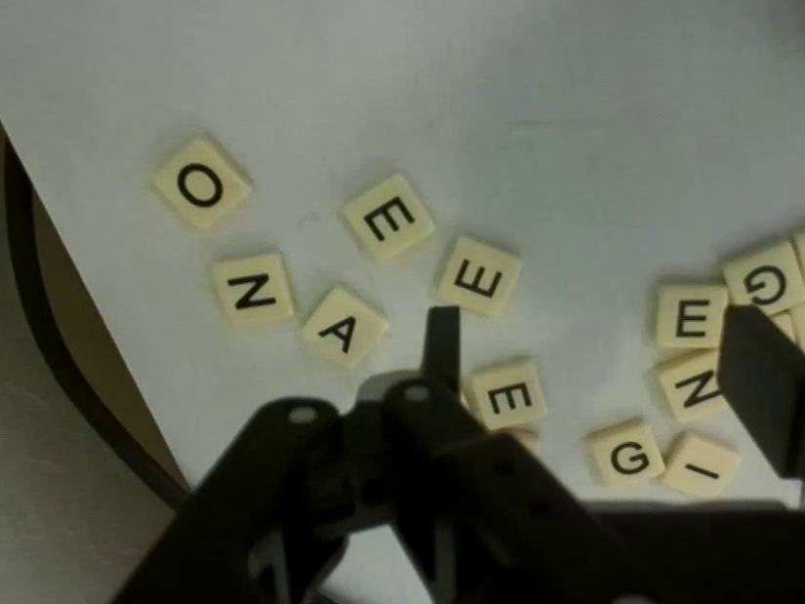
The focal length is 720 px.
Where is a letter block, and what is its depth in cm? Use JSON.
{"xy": [623, 449], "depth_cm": 21.2}
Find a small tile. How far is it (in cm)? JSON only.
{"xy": [202, 185], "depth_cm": 18.6}
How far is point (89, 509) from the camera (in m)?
0.277
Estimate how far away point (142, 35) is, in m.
0.174
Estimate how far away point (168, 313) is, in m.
0.202
